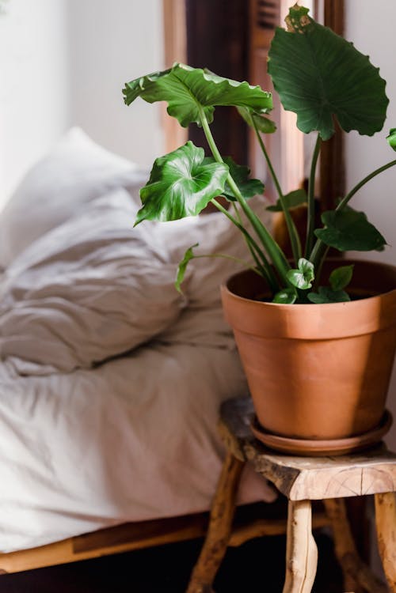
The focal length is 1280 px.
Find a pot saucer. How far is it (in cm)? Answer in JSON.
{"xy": [323, 444], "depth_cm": 182.7}
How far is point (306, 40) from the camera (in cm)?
176.2
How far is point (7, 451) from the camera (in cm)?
203.5
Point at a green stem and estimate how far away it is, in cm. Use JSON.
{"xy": [249, 213], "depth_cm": 181.9}
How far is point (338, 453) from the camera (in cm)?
184.0
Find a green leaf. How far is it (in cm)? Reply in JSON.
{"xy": [196, 93], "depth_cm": 172.6}
